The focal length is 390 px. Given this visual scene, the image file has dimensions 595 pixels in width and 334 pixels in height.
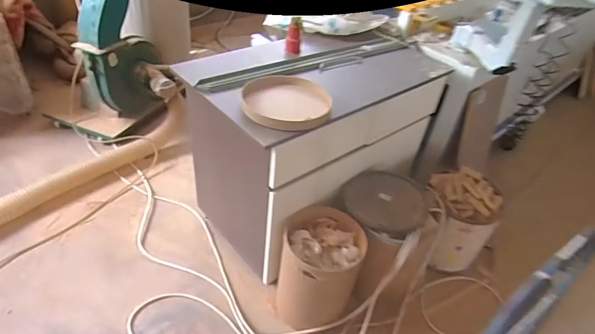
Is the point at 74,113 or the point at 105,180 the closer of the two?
the point at 105,180

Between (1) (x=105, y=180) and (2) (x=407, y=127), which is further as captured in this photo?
(1) (x=105, y=180)

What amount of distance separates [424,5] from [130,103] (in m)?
1.628

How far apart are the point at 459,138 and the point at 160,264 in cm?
144.4

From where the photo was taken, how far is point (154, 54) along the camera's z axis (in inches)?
88.46

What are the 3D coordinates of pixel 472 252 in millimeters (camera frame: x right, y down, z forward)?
(740, 361, 1631)

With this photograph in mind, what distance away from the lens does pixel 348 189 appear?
1523 millimetres

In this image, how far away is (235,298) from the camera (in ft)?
5.168

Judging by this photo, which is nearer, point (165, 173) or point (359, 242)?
point (359, 242)

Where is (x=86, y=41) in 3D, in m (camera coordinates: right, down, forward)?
(-1.005, -0.599, 1.838)

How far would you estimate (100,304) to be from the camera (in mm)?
1502

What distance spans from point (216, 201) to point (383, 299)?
0.825m

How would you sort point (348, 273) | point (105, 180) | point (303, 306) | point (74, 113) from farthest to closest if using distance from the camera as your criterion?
point (74, 113) → point (105, 180) → point (303, 306) → point (348, 273)

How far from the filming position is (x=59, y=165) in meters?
2.042

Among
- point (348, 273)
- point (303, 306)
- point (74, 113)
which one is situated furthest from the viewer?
point (74, 113)

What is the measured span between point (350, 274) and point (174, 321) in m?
0.715

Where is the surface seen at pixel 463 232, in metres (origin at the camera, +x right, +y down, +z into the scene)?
(0.680, 0.267, 1.573)

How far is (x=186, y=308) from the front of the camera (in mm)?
1521

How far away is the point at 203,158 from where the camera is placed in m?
1.666

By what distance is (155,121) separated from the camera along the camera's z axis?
220.3 centimetres

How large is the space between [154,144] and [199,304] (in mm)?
1005

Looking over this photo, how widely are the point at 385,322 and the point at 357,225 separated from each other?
0.451 m

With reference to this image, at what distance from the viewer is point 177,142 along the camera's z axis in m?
2.178
